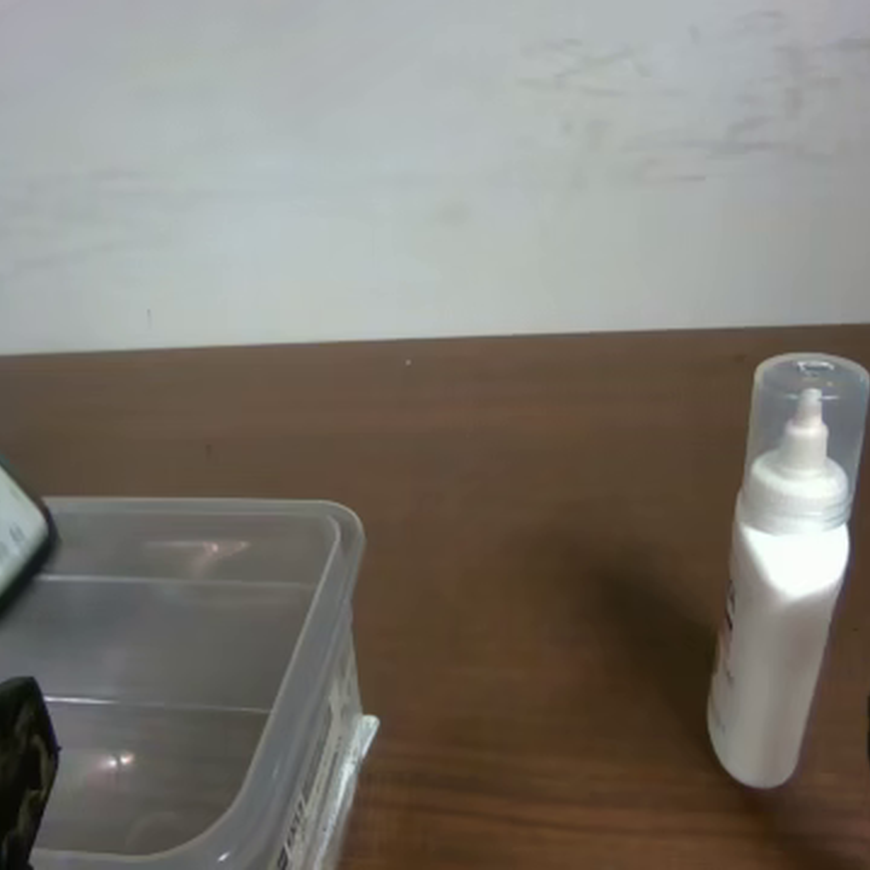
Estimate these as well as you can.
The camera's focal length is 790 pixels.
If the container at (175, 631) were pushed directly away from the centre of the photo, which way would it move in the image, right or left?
left
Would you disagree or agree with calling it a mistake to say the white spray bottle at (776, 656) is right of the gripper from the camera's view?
disagree
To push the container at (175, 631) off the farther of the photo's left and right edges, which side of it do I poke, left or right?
left
